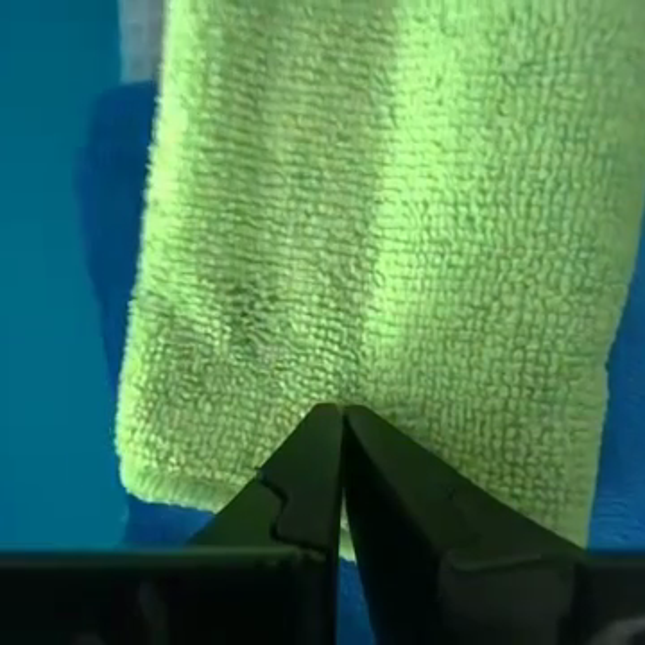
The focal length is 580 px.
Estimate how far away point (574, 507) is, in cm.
10.3
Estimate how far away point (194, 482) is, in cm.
11.2
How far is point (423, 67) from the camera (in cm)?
10.2
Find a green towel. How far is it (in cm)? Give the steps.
Location: (400, 153)
Edge pixels: (146, 217), (628, 279)
Span in the image = sqrt((628 - 146)**2 + (279 - 217)**2) = 486 px
True span ~ 8.7 cm
Distance = focal length * true span / span in the image = 580 * 8.7 / 486 = 10.4 cm
